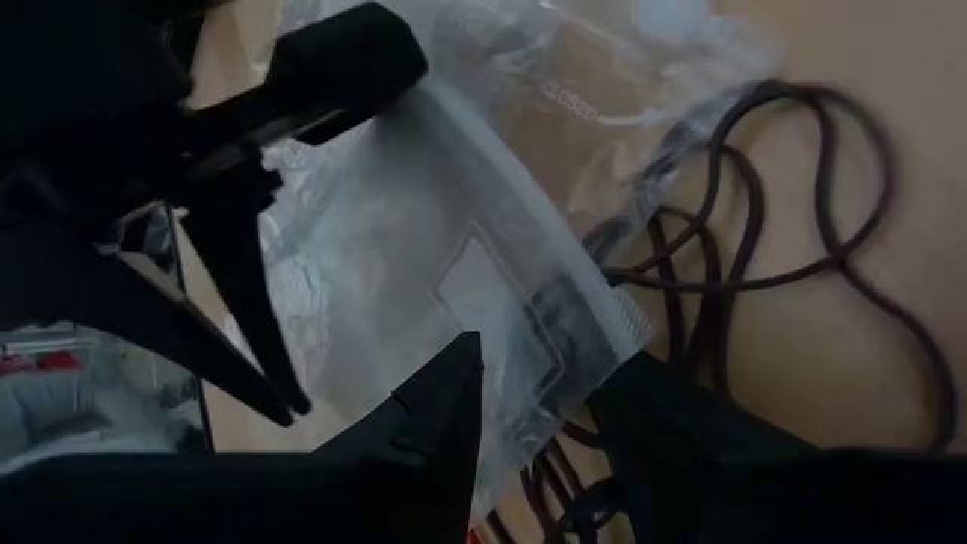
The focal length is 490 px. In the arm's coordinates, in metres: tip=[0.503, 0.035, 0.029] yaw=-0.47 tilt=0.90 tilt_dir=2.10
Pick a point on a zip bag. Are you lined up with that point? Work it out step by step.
Zip bag: at (452, 259)
Where the gripper would land if lowered vertically: (579, 352)
Gap right in the image ≈ -0.048 m
Gap up in the image ≈ 0.027 m
Image right, in the arm's axes = (cos(yaw), sin(yaw)) = (cos(-0.47), sin(-0.47)) = (0.892, -0.453)
Image up, in the arm's axes = (-sin(yaw), cos(yaw)) = (0.453, 0.892)
Move = gap right * image right + gap up * image up = -0.048 * (0.892, -0.453) + 0.027 * (0.453, 0.892) = (-0.031, 0.046) m
Target = tip + move = (0.503, 0.035) + (-0.031, 0.046) = (0.472, 0.081) m
Length of the move = sqrt((-0.031)^2 + 0.046^2) = 0.055 m
Lined up (within 0.02 m)? 0.055 >= 0.02, so no
